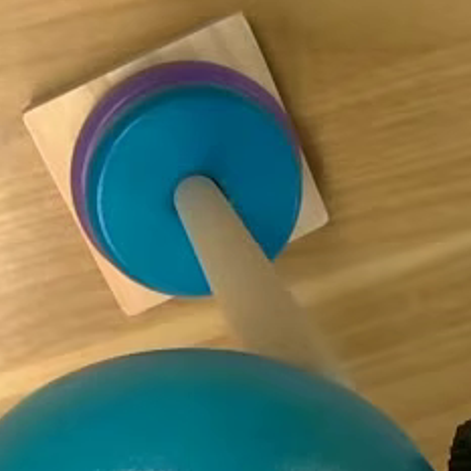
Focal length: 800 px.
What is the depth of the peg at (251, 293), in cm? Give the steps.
Physical span ≈ 1.3 cm
Edge pixels: (223, 312), (280, 275)
Apparent span = √((280 - 223)² + (312 - 275)²) = 68 px
Distance from the camera = focal length · physical span / apparent span = 800 · 1.3 / 68 = 15.3 cm
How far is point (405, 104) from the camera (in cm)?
30.4
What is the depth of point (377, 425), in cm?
8.3
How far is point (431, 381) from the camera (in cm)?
33.9
